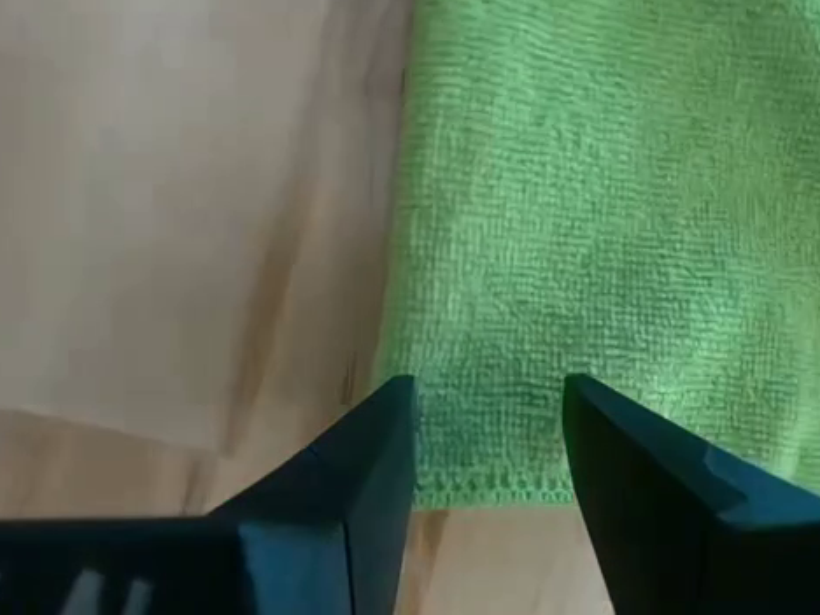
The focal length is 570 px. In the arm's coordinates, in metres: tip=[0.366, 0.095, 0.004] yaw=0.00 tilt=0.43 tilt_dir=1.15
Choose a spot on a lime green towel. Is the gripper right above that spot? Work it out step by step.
Lime green towel: at (696, 212)
Spot straight below the gripper: (491, 396)
Offset right in the picture ≈ 0.050 m
Offset up in the picture ≈ 0.039 m
Picture right, in the arm's axes = (cos(yaw), sin(yaw)) = (cos(0.00), sin(0.00)) = (1.000, 0.000)
Picture up, in the arm's axes = (-sin(yaw), cos(yaw)) = (0.000, 1.000)
Move = offset right × picture right + offset up × picture up = 0.050 × (1.000, 0.000) + 0.039 × (0.000, 1.000) = (0.050, 0.039) m
New position = tip + move = (0.366, 0.095) + (0.050, 0.039) = (0.416, 0.134) m
Length of the move = √(0.050² + 0.039²) = 0.063 m
Lined up (within 0.02 m)? 0.063 ≥ 0.02, so no
